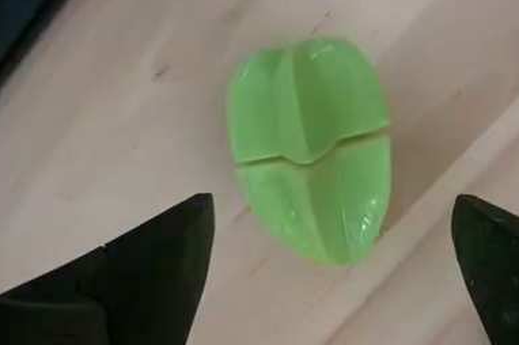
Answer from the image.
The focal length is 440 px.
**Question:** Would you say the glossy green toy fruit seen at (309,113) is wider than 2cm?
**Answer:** yes

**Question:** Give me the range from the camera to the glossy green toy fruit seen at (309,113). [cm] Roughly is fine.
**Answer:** 12cm

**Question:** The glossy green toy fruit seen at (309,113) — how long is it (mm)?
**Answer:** 67mm

